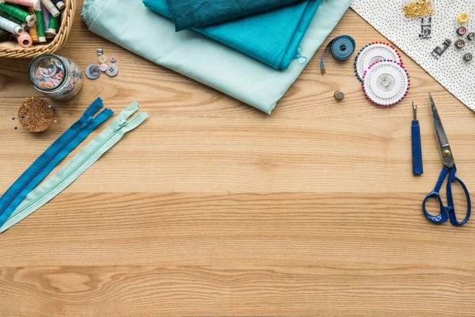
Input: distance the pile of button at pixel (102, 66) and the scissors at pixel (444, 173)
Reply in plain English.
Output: Between the pile of button at pixel (102, 66) and the scissors at pixel (444, 173), the distance is 58.3 centimetres.
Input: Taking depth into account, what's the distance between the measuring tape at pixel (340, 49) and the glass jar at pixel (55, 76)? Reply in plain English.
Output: Taking depth into account, the measuring tape at pixel (340, 49) and the glass jar at pixel (55, 76) are 45.4 centimetres apart.
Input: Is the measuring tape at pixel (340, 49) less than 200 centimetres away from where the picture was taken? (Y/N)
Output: Y.
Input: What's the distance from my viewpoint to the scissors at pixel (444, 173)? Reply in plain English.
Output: The scissors at pixel (444, 173) has a depth from the camera of 111.6 centimetres.
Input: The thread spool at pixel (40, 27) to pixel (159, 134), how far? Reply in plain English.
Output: From the thread spool at pixel (40, 27) to pixel (159, 134) it is 24.9 centimetres.
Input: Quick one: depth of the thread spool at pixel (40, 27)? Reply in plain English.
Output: The distance from the camera to the thread spool at pixel (40, 27) is 107.1 centimetres.
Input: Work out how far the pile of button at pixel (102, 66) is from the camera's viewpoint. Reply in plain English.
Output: Looking through the camera, the pile of button at pixel (102, 66) is about 113.1 centimetres away.
